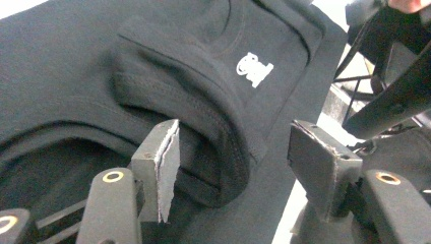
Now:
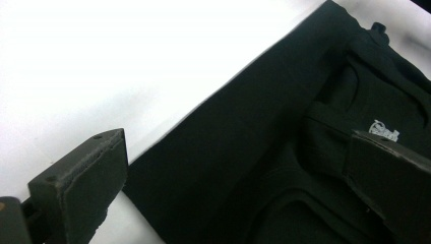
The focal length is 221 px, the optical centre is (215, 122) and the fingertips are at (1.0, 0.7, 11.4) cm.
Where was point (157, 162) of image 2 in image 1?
out of view
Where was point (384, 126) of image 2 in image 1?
[257, 59]
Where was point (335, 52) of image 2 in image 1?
out of view
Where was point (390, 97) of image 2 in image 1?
[269, 27]
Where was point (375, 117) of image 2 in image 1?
[249, 49]
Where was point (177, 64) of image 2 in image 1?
out of view
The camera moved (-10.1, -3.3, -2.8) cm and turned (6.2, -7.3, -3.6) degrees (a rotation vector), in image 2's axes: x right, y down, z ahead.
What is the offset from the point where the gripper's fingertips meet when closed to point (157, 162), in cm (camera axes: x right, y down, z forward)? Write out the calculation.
In image 1: out of view, so can't triangulate
Estimated depth ≈ 14.9 cm
Right of the camera = (x - centre x) × depth / focal length = (157 - 215) × 14.9 / 221 = -3.9 cm
Down from the camera = (y - centre y) × depth / focal length = (162 - 122) × 14.9 / 221 = 2.7 cm
From the fingertips = (right, down, depth) - fingertips = (-3.9, 2.7, 14.9) - (1.0, 0.7, 11.4) = (-4.9, 2.0, 3.5) cm
If I closed now, would that point be between the fingertips? no
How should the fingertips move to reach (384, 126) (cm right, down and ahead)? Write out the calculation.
In image 1: (257, 59)
Lens distortion: small
With the camera's turn undone = (257, 59) rotated by (-6.2, 7.3, 3.6) degrees = (289, 86)
Shift in x = 289 - 384 = -95 px
Pixels from centre = 289 - 215 = 74 px
Depth = (focal length × move right - pixels from centre × move ahead) / shift = (221 × (-10.1) - 74 × (-2.8)) / (-95) = (-2232.1 - (-207.2)) / (-95) = -2024.9 / (-95) = 21.3 cm
Right of the camera ≈ 16.5 cm
Down from the camera ≈ 0.4 cm
From the fingertips = (right, down, depth) - fingertips = (16.5, 0.4, 21.3) - (1.0, 0.7, 11.4) = (15.5, -0.3, 9.9) cm
If I closed now, would that point be between the fingertips? no
